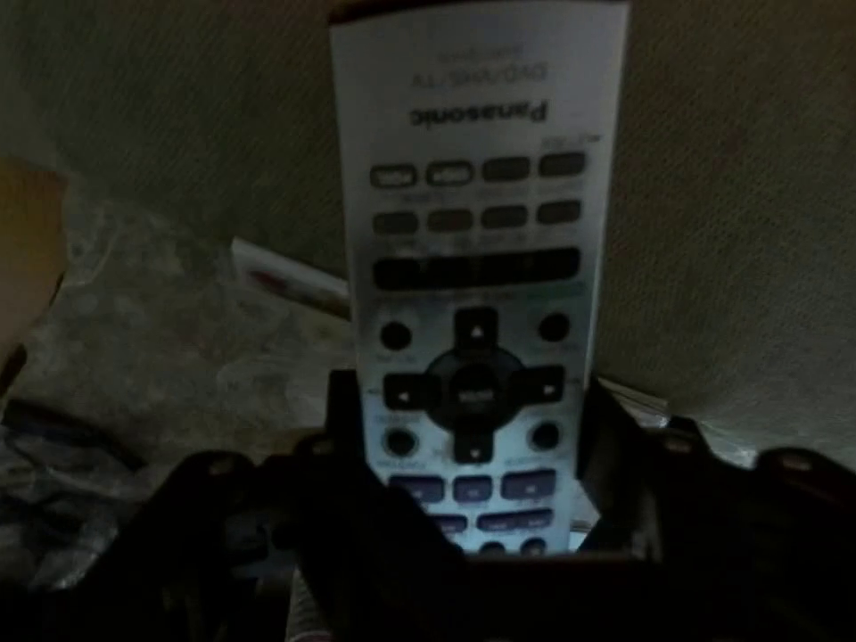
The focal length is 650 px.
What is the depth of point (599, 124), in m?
0.122
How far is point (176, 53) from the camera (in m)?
0.246
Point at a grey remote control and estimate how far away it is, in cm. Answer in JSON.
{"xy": [478, 81], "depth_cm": 11.9}
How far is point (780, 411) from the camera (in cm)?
32.0
